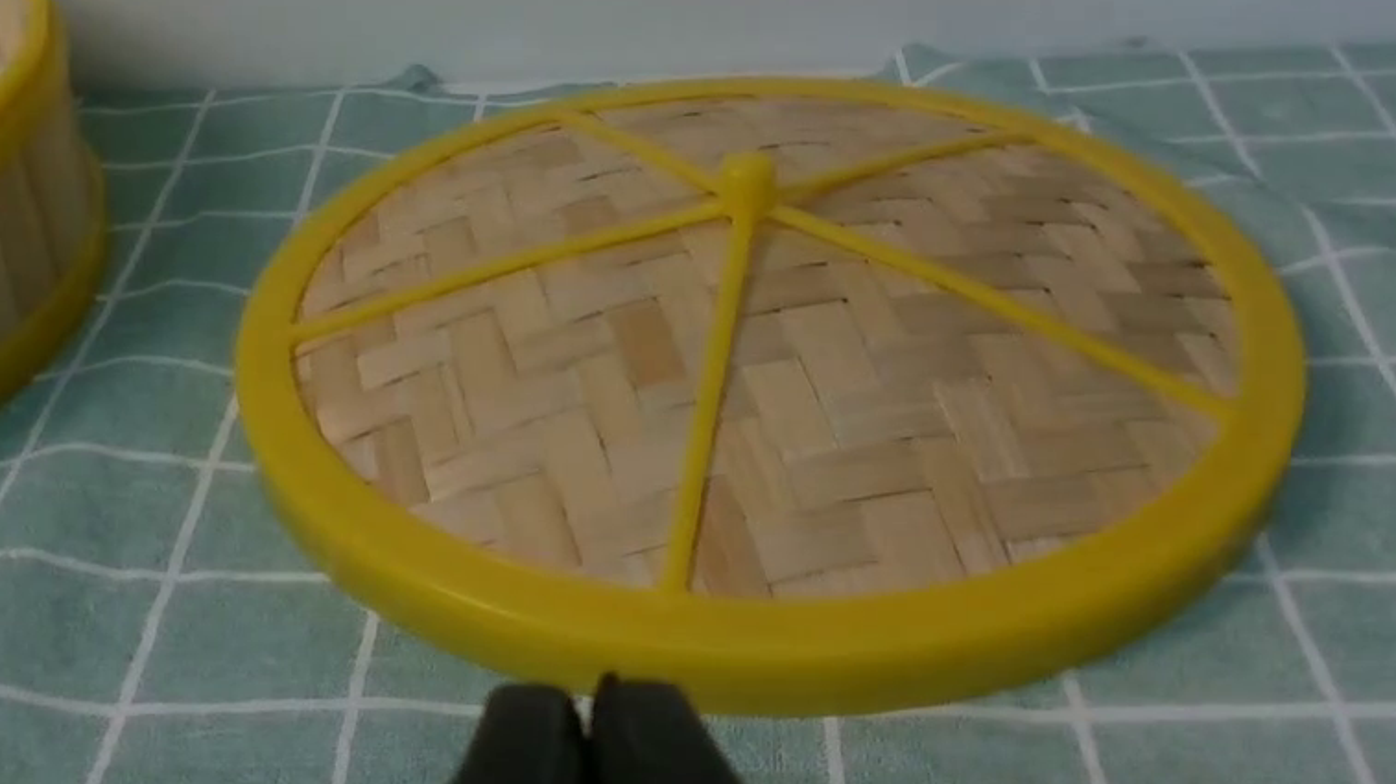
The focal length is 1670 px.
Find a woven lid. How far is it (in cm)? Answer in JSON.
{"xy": [753, 342], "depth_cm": 37.7}
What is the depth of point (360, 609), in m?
0.36
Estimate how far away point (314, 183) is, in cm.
52.0
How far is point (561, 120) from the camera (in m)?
0.50
